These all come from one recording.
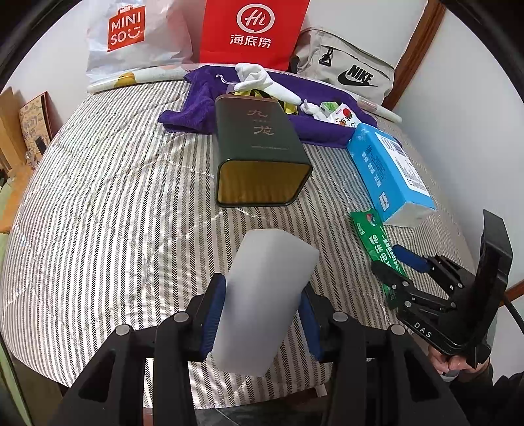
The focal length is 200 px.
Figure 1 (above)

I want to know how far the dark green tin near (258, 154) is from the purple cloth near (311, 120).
About 15.7 cm.

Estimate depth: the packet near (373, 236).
About 21.4 cm.

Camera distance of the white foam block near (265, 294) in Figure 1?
About 9.6 cm.

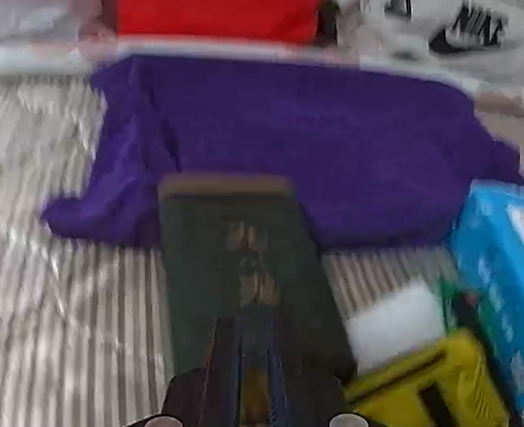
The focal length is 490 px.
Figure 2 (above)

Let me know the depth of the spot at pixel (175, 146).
About 37.4 cm.

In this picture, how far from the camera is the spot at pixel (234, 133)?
About 40.3 cm.

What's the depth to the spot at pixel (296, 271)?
About 23.0 cm.

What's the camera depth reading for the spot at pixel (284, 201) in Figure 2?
About 26.7 cm.

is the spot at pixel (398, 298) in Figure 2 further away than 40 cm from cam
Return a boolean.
False

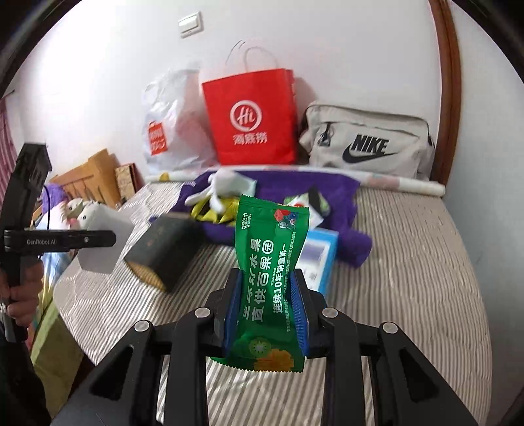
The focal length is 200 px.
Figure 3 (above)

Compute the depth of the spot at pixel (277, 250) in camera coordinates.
About 11.5 cm.

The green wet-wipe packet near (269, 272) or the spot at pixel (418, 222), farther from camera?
The spot at pixel (418, 222).

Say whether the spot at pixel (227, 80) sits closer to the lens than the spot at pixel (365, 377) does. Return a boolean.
False

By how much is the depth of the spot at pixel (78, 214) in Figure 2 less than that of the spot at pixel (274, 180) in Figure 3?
17.9 cm.

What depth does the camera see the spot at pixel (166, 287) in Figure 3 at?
About 26.3 cm.

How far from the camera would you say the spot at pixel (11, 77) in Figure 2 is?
About 40.6 cm.

